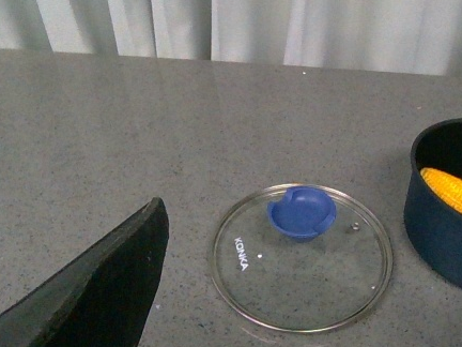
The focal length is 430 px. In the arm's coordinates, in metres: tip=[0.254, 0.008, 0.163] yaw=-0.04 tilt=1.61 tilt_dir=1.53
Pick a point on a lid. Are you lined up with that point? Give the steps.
Lid: at (302, 260)
Going straight down, the gripper lands: below the image
Offset right in the image ≈ 0.004 m
Offset up in the image ≈ 0.207 m
Image right, in the arm's axes = (cos(yaw), sin(yaw)) = (cos(-0.04), sin(-0.04)) = (0.999, -0.040)
Image up, in the arm's axes = (-sin(yaw), cos(yaw)) = (0.040, 0.999)
Move = offset right * image right + offset up * image up = 0.004 * (0.999, -0.040) + 0.207 * (0.040, 0.999) = (0.012, 0.207) m
Target = tip + move = (0.254, 0.008) + (0.012, 0.207) = (0.266, 0.215) m
Length of the move = sqrt(0.012^2 + 0.207^2) = 0.207 m
Lined up (within 0.02 m)? 0.207 >= 0.02, so no
